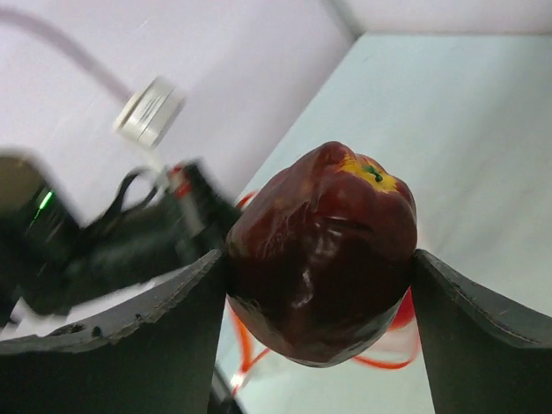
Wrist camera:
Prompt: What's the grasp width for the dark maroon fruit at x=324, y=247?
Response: Around 6.4 cm across.

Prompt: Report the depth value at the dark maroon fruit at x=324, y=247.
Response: The camera is 11.2 cm from the dark maroon fruit at x=324, y=247.

